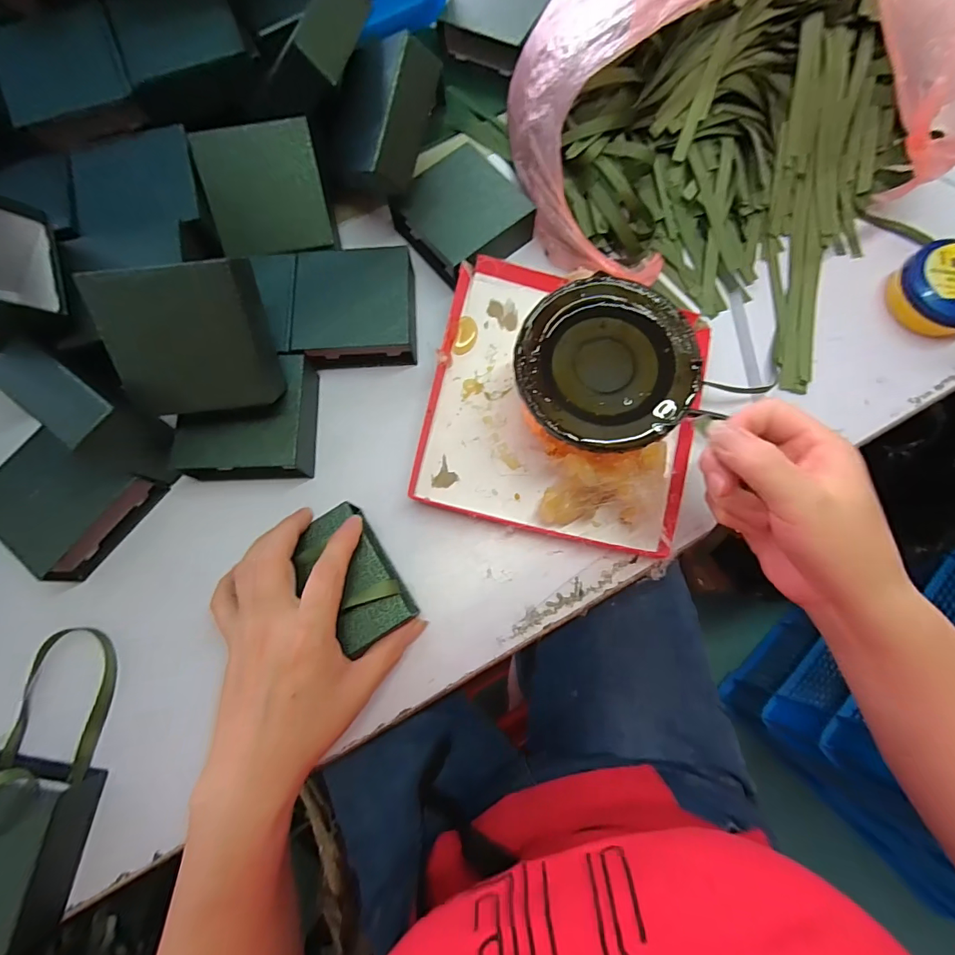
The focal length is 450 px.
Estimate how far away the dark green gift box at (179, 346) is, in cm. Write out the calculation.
Endpoints: (75, 276), (282, 395)
Actual size ≈ 15.8 cm
Size in the image = √((282 - 75)² + (395 - 276)²) = 239 px
Depth = focal length × actual size / size in the image = 450 × 15.8 / 239 = 29.7 cm
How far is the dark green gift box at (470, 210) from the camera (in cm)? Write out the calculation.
Endpoints: (437, 145), (503, 258)
Actual size ≈ 11.3 cm
Size in the image = √((503 - 437)² + (258 - 145)²) = 131 px
Depth = focal length × actual size / size in the image = 450 × 11.3 / 131 = 38.8 cm
